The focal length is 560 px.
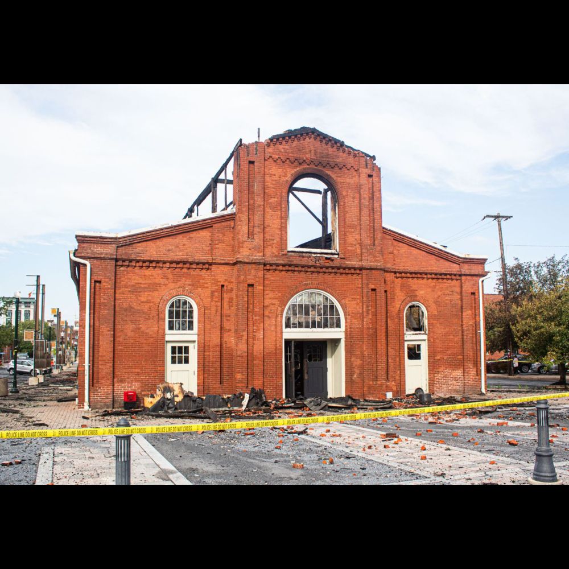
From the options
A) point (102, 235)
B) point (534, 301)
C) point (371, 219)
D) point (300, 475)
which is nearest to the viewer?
point (300, 475)

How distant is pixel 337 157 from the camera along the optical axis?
20812 millimetres

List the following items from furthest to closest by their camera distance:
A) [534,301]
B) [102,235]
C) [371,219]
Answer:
[534,301] → [371,219] → [102,235]

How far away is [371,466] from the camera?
905 cm

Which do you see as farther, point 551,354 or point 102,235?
point 551,354

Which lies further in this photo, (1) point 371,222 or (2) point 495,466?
(1) point 371,222

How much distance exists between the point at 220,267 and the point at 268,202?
9.39ft

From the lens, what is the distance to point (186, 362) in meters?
18.8

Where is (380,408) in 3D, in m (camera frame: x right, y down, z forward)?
(3.17, 4.07, 18.42)

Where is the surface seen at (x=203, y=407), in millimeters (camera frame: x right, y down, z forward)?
(-2492, 3768, 17219)

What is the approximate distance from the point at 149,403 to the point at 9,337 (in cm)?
5225

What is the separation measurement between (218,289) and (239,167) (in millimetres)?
4341

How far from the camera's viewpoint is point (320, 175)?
2062 cm

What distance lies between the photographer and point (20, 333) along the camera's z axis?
78625 millimetres

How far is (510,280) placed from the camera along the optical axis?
40.8 meters

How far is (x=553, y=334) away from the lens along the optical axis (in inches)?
976

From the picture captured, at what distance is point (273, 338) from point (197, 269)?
11.6 feet

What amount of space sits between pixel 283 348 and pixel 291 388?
167cm

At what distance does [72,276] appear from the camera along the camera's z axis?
906 inches

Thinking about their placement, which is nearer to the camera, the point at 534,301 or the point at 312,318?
the point at 312,318

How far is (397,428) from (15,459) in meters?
8.33

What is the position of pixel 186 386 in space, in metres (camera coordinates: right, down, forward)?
(-3.27, 3.40, 18.66)

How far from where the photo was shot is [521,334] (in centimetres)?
2725
